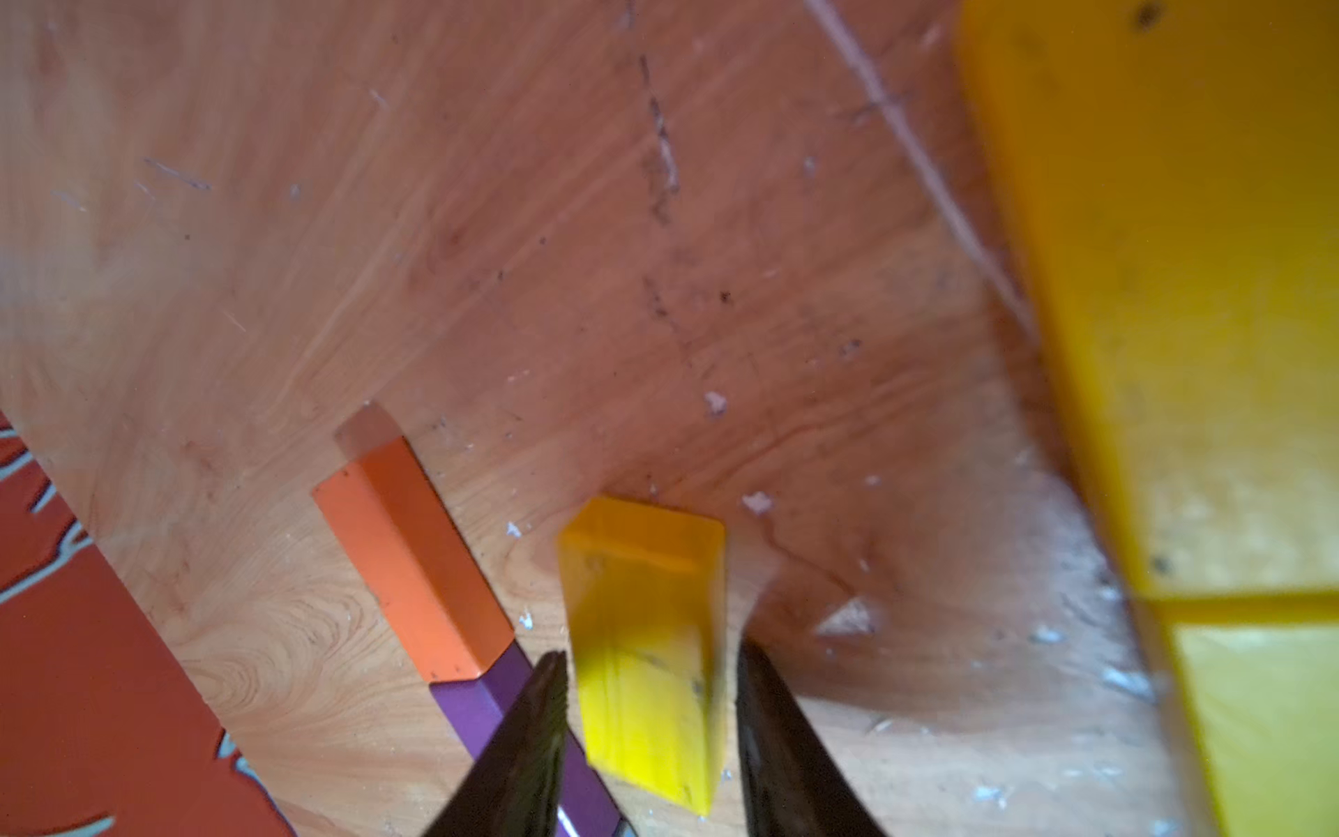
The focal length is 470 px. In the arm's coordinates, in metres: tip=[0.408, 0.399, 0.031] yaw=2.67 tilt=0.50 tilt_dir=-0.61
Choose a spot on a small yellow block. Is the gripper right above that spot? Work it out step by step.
Small yellow block: at (646, 637)
Going straight down, the gripper lands at: (659, 676)
Error right in the picture ≈ 0.001 m
Error up in the picture ≈ 0.017 m
Picture right, in the arm's axes = (cos(yaw), sin(yaw)) = (cos(2.67), sin(2.67)) = (-0.891, 0.454)
Picture up, in the arm's axes = (-sin(yaw), cos(yaw)) = (-0.454, -0.891)
Move = error right × picture right + error up × picture up = 0.001 × (-0.891, 0.454) + 0.017 × (-0.454, -0.891) = (-0.009, -0.015) m
New position = tip + move = (0.408, 0.399) + (-0.009, -0.015) = (0.399, 0.384) m
Length of the move = √((-0.009)² + (-0.015)²) = 0.017 m
Lined up (within 0.02 m)? 0.017 < 0.02, so yes
